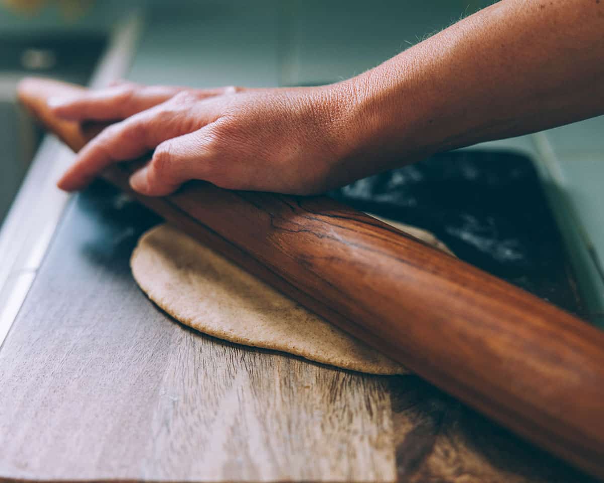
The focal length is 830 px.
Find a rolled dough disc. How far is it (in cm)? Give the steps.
Position in the image: (243, 302)
Edges: (132, 259), (405, 370)
Size in the image = sqrt((405 - 132)^2 + (370 - 259)^2) = 295 px
Actual size ≈ 14.5 cm
Depth = focal length * actual size / size in the image = 830 * 14.5 / 295 = 40.8 cm
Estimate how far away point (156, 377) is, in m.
0.374
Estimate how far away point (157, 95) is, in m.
0.470
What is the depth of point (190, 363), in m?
0.381
